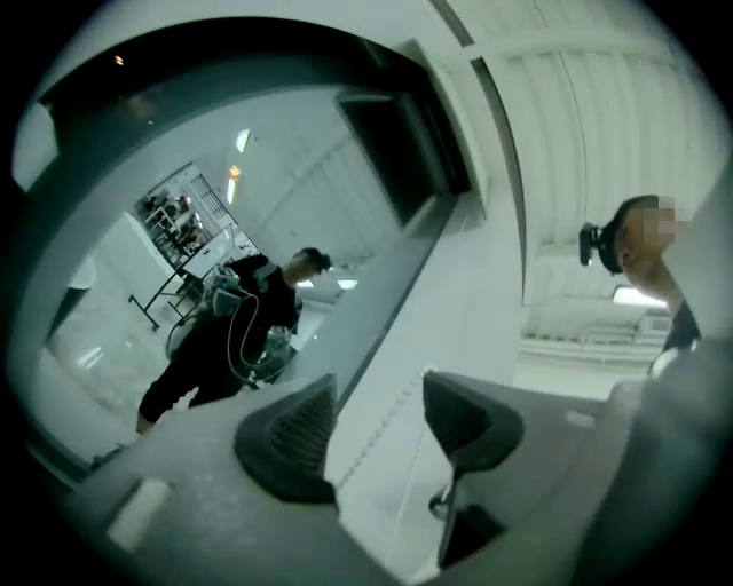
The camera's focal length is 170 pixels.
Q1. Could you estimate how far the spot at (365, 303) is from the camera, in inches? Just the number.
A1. 25.6

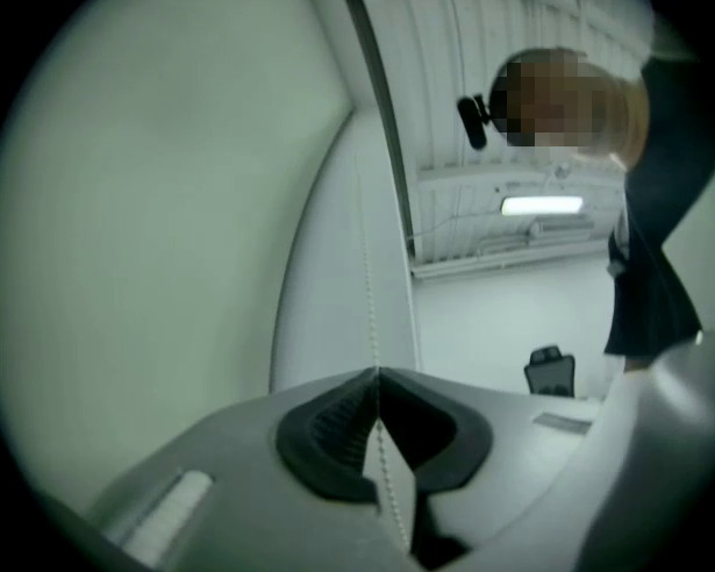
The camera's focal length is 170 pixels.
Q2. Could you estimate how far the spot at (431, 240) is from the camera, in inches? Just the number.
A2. 84.6

